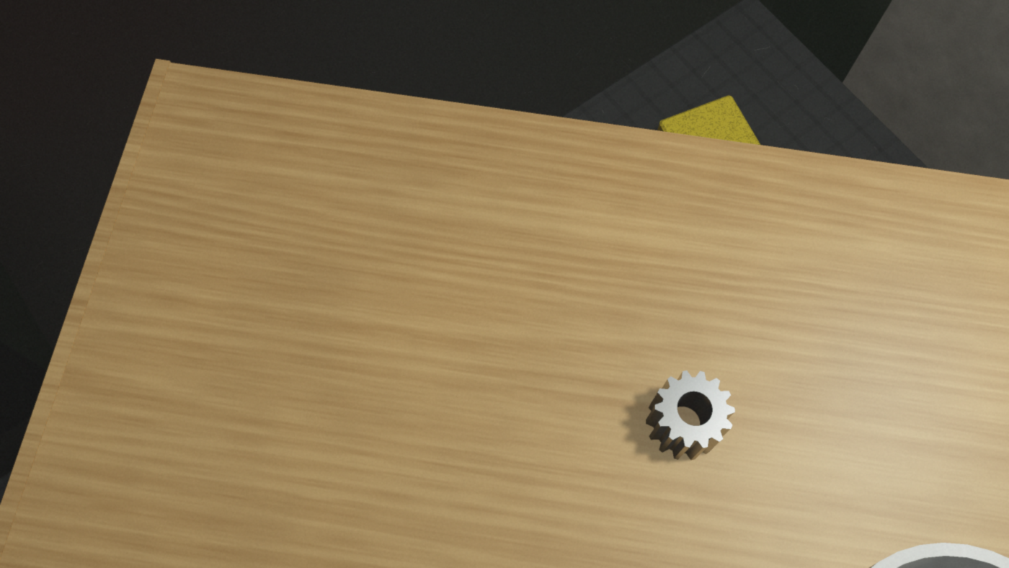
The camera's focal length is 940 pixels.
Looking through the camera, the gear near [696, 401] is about 1.1 ft away.
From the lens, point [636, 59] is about 5.8 ft away.
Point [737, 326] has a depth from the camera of 1.2 ft.
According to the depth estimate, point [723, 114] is 2.7 ft from the camera.
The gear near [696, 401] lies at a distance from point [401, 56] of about 5.0 ft.
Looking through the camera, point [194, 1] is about 5.9 ft away.
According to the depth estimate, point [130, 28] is 5.8 ft from the camera.
